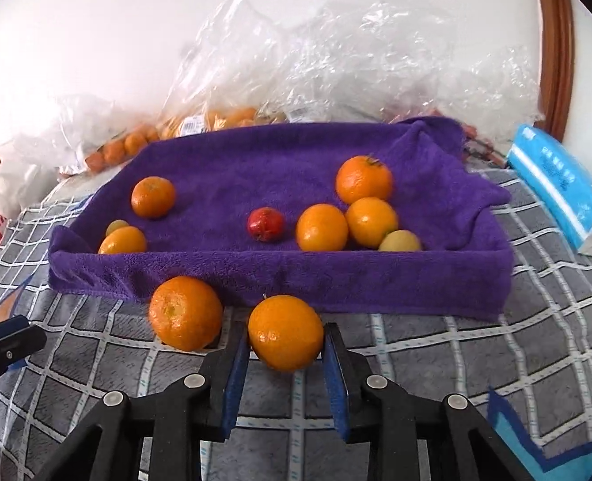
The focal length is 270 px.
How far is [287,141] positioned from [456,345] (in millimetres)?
251

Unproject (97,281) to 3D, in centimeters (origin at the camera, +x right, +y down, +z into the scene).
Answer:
(-13.9, 2.6, 15.3)

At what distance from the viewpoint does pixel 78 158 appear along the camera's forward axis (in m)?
0.32

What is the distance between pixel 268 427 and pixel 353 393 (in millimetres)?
57

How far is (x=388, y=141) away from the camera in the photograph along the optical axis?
10.62 inches

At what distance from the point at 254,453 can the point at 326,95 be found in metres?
0.34

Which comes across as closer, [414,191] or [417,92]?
[414,191]

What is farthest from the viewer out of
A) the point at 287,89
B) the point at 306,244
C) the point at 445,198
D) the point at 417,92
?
the point at 287,89

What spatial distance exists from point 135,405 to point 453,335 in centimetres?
15.0

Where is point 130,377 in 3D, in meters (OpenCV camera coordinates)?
(-0.093, 0.076, 0.118)

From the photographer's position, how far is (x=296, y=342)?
99mm

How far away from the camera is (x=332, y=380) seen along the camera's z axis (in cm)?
8.5

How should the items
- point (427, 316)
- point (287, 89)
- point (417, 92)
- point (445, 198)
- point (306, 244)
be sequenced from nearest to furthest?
point (427, 316), point (306, 244), point (445, 198), point (417, 92), point (287, 89)

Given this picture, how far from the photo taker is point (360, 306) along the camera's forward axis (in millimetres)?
141

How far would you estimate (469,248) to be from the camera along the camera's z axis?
6.22 inches

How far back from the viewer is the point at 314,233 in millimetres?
159

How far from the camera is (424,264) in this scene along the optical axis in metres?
0.12

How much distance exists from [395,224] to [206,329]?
125 mm

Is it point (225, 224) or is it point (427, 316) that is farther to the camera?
point (225, 224)

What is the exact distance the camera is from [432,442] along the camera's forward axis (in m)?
0.06

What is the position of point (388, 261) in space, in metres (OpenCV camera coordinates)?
(0.045, 0.010, 0.127)

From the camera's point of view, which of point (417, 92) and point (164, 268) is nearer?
point (164, 268)
